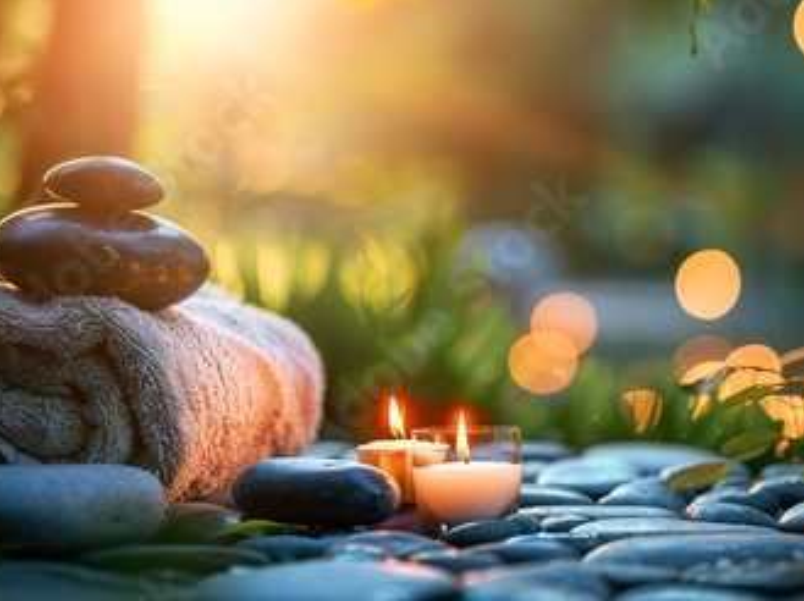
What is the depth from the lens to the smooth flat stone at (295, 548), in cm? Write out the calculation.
Edge pixels: (238, 544), (340, 539)
True size parallel to the image plane ≈ 13.5 cm
Apparent size = √((340 - 238)² + (544 - 539)²) = 102 px
Focal length ≈ 1550 px
Depth = focal length × true size / apparent size = 1550 × 13.5 / 102 = 205.1 cm
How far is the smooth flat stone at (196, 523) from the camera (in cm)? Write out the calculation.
Edge pixels: (162, 522), (239, 521)
True size parallel to the image plane ≈ 11.2 cm
Apparent size = √((239 - 162)² + (522 - 521)²) = 77 px
Depth = focal length × true size / apparent size = 1550 × 11.2 / 77 = 225.5 cm
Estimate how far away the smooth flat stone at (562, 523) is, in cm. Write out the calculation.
Edge pixels: (540, 524), (589, 521)
True size parallel to the image plane ≈ 7.2 cm
Apparent size = √((589 - 540)² + (524 - 521)²) = 49 px
Depth = focal length × true size / apparent size = 1550 × 7.2 / 49 = 227.8 cm
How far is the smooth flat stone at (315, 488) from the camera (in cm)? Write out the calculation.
Edge pixels: (231, 486), (400, 498)
True size parallel to the image plane ≈ 24.2 cm
Apparent size = √((400 - 231)² + (498 - 486)²) = 169 px
Depth = focal length × true size / apparent size = 1550 × 24.2 / 169 = 222.0 cm
